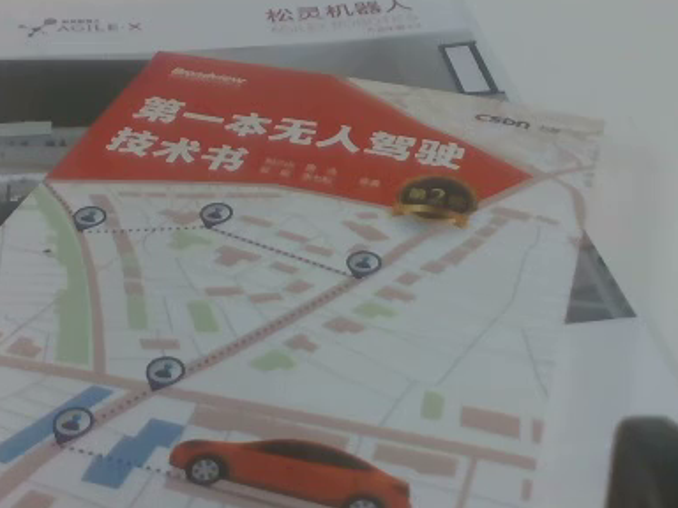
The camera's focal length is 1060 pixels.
[INFO] the spot at pixel [55, 307] camera range (cm): 31.9
[INFO] the spot at pixel [664, 171] depth (cm): 39.5
[INFO] the spot at pixel [429, 387] z distance from camera (cm): 29.9
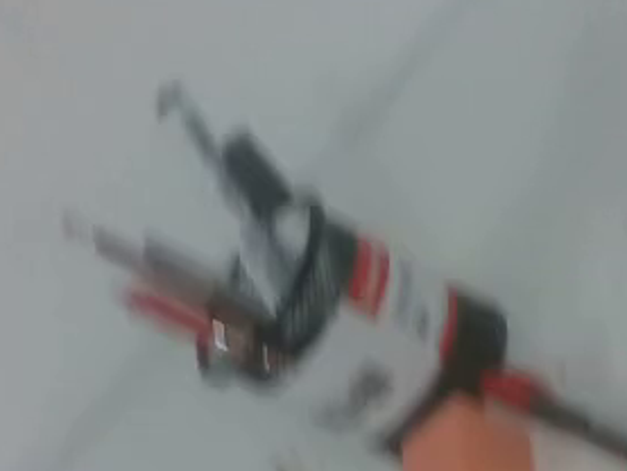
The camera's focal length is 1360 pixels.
[INFO] the spot at pixel [265, 225] camera range (cm): 55.0
[INFO] the spot at pixel [408, 204] depth (cm): 73.5
[INFO] the spot at pixel [44, 136] z distance from camera (cm): 88.3
